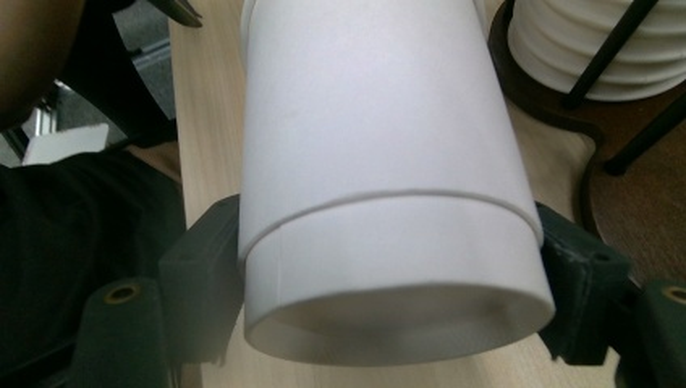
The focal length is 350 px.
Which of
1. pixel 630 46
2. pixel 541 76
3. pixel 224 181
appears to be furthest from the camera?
pixel 224 181

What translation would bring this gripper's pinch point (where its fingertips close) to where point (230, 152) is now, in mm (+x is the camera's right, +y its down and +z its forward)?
(-78, -32, 107)

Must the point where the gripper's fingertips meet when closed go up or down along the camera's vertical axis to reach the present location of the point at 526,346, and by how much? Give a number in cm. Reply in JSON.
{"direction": "down", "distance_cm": 5.9}

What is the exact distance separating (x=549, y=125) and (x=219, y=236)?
0.590 ft

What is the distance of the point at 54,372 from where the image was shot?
7.95 inches

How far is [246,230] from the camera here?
2.38 inches

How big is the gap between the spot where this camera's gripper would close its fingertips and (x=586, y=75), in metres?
0.12

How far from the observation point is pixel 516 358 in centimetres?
14.9

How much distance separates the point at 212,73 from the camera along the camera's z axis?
247mm

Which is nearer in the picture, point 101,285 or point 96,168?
point 101,285

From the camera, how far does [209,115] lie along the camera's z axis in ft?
0.77

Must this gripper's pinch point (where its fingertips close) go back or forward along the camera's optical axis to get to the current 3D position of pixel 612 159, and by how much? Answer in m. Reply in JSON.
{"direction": "forward", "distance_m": 0.041}

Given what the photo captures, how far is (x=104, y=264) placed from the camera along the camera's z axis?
241mm

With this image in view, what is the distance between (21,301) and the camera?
0.21m

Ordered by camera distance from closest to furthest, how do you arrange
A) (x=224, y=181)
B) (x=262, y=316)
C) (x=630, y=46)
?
1. (x=262, y=316)
2. (x=630, y=46)
3. (x=224, y=181)

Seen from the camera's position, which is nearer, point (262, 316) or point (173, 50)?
point (262, 316)

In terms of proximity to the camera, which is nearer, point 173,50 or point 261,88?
point 261,88

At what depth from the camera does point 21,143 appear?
1.04 meters

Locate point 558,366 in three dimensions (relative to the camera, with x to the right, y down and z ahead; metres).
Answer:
(0.090, 0.072, 0.144)

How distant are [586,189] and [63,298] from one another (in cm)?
30.0

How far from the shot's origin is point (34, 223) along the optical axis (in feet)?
0.80

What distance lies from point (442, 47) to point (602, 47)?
11.5cm

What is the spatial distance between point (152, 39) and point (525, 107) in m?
1.46

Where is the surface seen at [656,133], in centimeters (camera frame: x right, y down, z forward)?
(11.5, -2.2, 12.8)

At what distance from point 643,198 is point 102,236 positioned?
319mm

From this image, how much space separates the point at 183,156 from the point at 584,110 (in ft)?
0.75

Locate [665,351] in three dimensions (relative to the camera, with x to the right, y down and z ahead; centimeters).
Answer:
(4.7, 2.3, 5.1)
